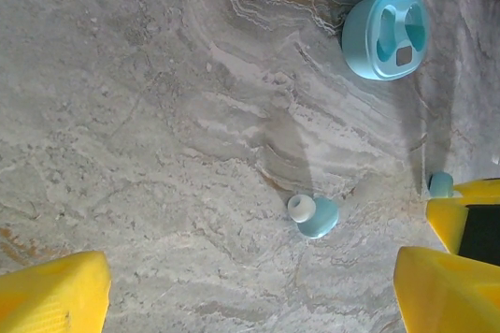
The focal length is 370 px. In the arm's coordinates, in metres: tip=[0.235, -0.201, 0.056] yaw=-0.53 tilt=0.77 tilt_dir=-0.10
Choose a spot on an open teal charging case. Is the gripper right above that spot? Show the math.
Open teal charging case: at (388, 33)
Where the gripper would land: (164, 218)
Offset right in the image ≈ 0.108 m
Offset up in the image ≈ 0.068 m
Image right, in the arm's axes = (cos(yaw), sin(yaw)) = (cos(-0.53), sin(-0.53)) = (0.863, -0.506)
Image up, in the arm's axes = (-sin(yaw), cos(yaw)) = (0.506, 0.863)
Move = offset right × image right + offset up × image up = 0.108 × (0.863, -0.506) + 0.068 × (0.506, 0.863) = (0.128, 0.004) m
New position = tip + move = (0.235, -0.201) + (0.128, 0.004) = (0.363, -0.197) m
Length of the move = √(0.128² + 0.004²) = 0.128 m
Lined up (within 0.02 m)? 0.128 ≥ 0.02, so no
